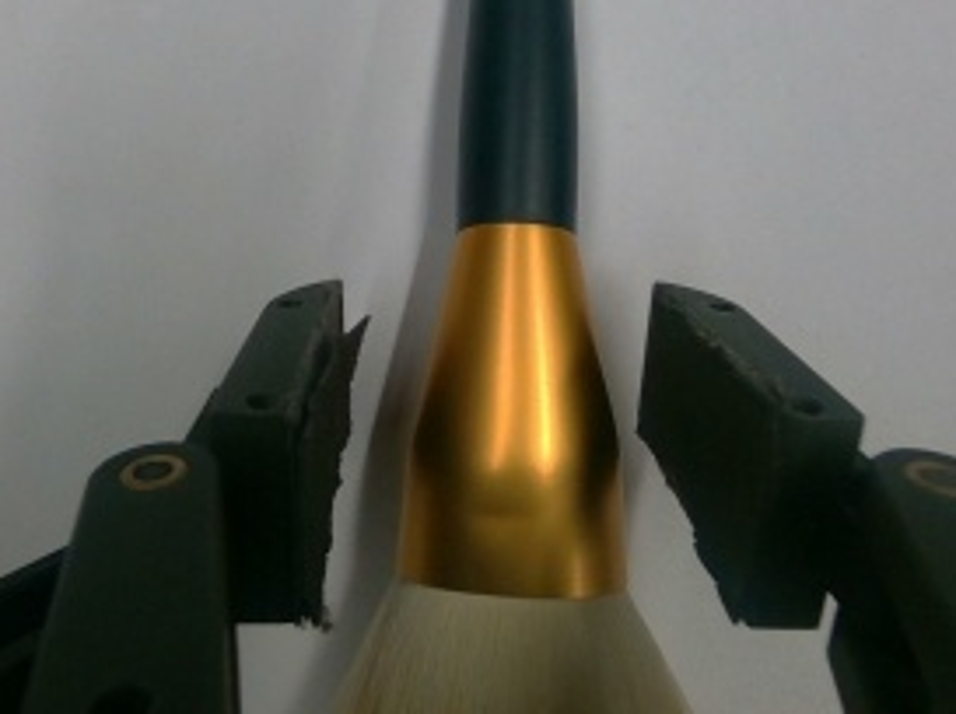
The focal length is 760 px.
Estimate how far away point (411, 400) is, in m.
0.117
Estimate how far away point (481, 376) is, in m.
0.096
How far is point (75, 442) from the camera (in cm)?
11.7
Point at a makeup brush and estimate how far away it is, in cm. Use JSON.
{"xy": [509, 635], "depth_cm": 7.6}
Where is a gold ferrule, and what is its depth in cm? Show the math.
Position in the image: (509, 530)
Opposite edges: (513, 225), (513, 593)
Apparent span = 593 - 225 = 368 px
Actual span: about 4.5 cm
Depth = focal length * actual span / apparent span = 760 * 4.5 / 368 = 9.3 cm
